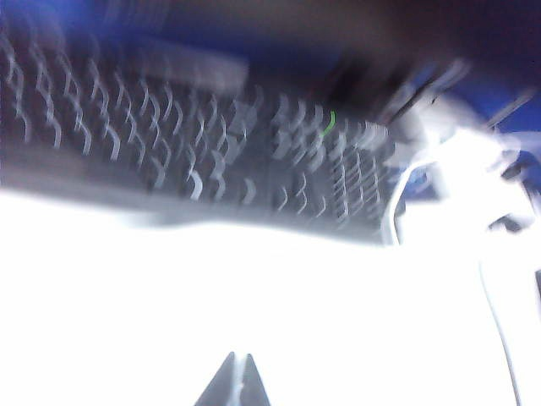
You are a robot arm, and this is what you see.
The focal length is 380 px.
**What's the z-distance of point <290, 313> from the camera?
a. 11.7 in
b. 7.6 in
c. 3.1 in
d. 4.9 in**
a. 11.7 in

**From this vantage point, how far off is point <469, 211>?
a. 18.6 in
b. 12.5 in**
a. 18.6 in

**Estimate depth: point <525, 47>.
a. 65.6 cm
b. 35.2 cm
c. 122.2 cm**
b. 35.2 cm

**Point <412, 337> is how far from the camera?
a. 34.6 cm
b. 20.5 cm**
a. 34.6 cm

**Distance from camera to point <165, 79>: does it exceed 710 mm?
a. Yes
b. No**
b. No

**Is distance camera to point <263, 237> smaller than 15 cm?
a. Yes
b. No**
b. No

